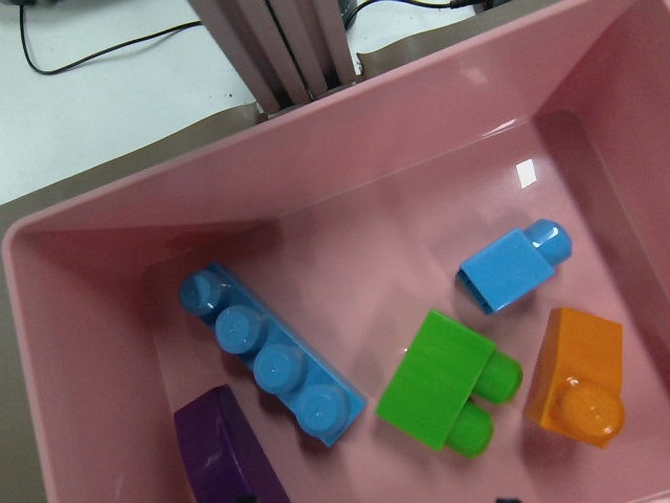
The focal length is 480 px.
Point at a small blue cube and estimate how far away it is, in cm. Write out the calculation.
Pixel: (519, 261)
Edges: (500, 237), (534, 288)
Size in the image = √((534 − 500)² + (288 − 237)²) = 61 px
True size ≈ 3.2 cm
Depth = focal length × true size / size in the image = 480 × 3.2 / 61 = 25.2 cm
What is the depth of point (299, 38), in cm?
25.0
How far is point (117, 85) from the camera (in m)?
0.496
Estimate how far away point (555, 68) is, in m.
0.253
